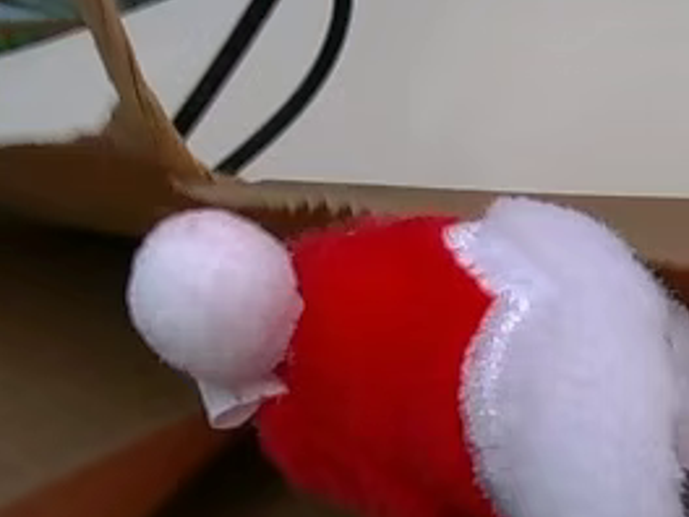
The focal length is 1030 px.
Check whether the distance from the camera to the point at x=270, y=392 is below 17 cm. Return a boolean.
true
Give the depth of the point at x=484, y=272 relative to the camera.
7.6 cm
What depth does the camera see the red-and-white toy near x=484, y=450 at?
6.8 cm
